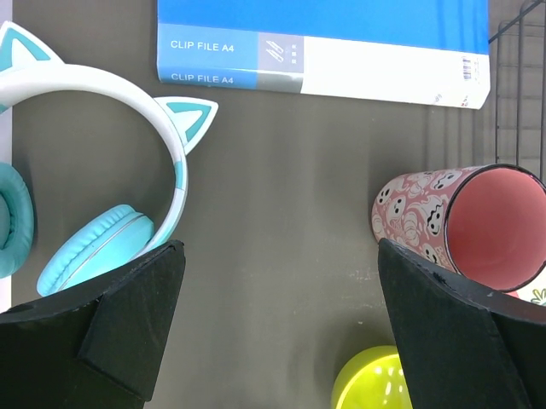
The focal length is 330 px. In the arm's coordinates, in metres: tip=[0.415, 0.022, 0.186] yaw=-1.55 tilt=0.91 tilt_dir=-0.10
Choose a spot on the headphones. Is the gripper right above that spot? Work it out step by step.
Headphones: at (118, 236)
Going straight down, the gripper lands at: (253, 230)
Gap right in the image ≈ -0.099 m
Gap up in the image ≈ -0.001 m
Image right, in the arm's axes = (cos(yaw), sin(yaw)) = (cos(-1.55), sin(-1.55)) = (0.021, -1.000)
Image up, in the arm's axes = (-sin(yaw), cos(yaw)) = (1.000, 0.021)
Move = gap right × image right + gap up × image up = -0.099 × (0.021, -1.000) + (-0.001) × (1.000, 0.021) = (-0.003, 0.099) m
Goal = tip + move = (0.415, 0.022) + (-0.003, 0.099) = (0.412, 0.121) m
Distance to move = √((-0.003)² + 0.099²) = 0.099 m
Lined up (within 0.02 m)? 0.099 ≥ 0.02, so no
